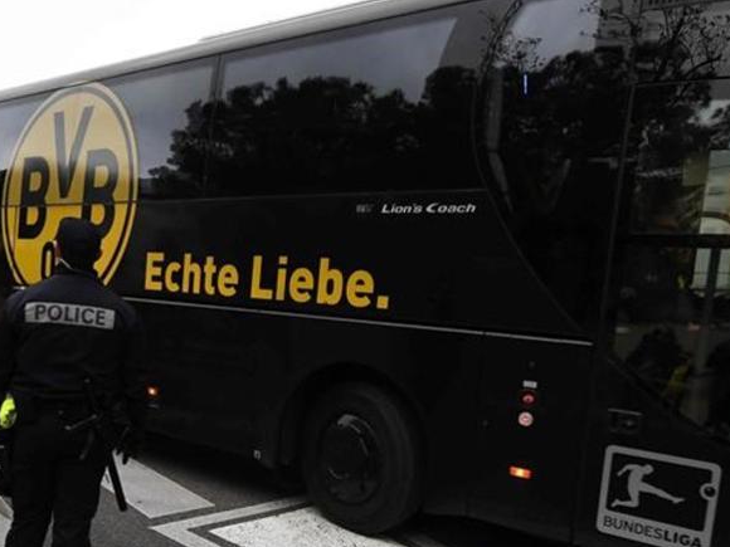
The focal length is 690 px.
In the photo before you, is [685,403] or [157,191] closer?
[685,403]

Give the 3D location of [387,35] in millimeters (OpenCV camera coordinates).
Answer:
(139, -1553, 4597)

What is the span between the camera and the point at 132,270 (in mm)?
5772

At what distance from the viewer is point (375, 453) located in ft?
14.2

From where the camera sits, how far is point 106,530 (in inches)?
167

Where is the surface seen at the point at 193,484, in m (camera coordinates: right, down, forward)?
(-1.33, 1.64, 5.27)

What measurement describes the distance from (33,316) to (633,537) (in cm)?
305

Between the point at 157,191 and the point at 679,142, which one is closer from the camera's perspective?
the point at 679,142

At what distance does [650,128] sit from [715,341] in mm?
1095

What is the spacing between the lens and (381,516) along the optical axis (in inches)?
169

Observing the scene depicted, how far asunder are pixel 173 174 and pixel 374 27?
6.57 ft

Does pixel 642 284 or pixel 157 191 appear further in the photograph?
pixel 157 191

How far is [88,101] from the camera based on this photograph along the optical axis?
6423 mm

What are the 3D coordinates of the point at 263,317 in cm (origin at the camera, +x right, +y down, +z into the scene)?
(-72, 32, 490)

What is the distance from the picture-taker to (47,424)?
2.91m

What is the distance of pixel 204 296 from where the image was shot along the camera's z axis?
17.3 ft

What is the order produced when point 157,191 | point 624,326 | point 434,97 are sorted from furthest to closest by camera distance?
point 157,191 > point 434,97 > point 624,326

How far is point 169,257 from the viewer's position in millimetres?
5512

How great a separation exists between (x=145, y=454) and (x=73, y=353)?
3.44 metres

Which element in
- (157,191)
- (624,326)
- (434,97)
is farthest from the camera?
(157,191)

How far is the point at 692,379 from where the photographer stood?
336 centimetres

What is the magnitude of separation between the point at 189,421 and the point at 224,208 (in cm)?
169

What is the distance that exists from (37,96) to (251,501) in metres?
4.73
